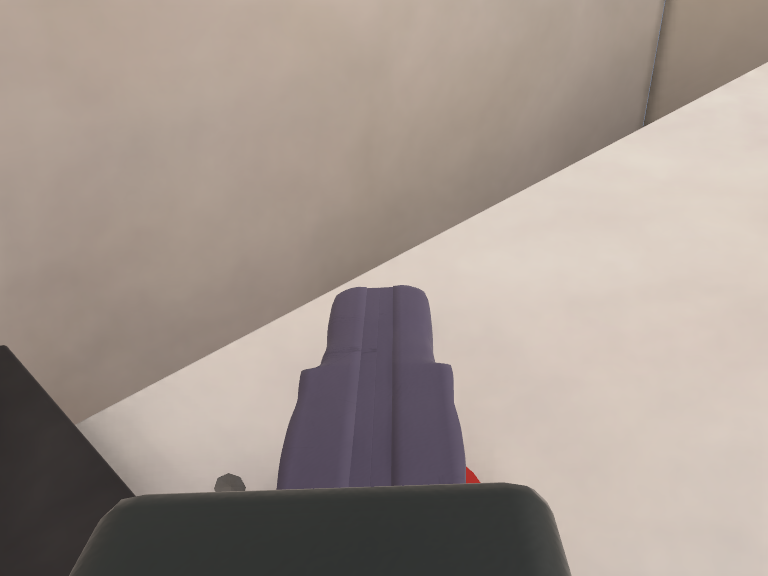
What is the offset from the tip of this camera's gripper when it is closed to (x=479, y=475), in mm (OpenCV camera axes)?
(29, 49, 49)

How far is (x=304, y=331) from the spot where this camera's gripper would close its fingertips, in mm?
117

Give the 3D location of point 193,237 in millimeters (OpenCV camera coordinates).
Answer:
(-291, -77, 1096)

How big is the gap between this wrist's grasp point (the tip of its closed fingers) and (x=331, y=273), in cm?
118.0

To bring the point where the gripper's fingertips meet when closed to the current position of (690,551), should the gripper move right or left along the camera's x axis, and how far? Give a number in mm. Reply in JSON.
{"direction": "right", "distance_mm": 83}

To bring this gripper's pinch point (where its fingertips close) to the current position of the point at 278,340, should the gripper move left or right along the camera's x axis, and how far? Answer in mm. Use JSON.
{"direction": "left", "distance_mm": 40}

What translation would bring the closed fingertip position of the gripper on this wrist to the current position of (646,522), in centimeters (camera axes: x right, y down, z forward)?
(7.4, 5.8, 3.3)

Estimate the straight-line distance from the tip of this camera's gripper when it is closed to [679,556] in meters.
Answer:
0.105

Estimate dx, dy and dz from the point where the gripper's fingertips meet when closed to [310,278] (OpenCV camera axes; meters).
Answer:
(-0.134, -0.025, 1.141)

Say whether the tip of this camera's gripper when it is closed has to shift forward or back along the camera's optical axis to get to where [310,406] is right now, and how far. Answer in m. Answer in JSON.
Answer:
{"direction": "back", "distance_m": 0.050}

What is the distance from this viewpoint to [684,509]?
204 millimetres

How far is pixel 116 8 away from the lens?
2.906ft

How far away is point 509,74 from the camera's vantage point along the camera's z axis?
1.490 metres

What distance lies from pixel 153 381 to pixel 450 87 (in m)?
0.764

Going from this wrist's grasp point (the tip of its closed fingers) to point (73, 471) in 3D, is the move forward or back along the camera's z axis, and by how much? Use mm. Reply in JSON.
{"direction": "forward", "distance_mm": 35}

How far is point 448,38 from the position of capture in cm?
132.1

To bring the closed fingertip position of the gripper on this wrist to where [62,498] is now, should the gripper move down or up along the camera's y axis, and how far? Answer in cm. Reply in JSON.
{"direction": "down", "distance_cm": 5.0}

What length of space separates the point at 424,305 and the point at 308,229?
111.8 cm

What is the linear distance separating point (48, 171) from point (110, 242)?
0.135 meters

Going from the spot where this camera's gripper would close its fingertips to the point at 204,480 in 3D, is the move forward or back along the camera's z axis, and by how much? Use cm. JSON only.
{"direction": "forward", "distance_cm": 5.0}
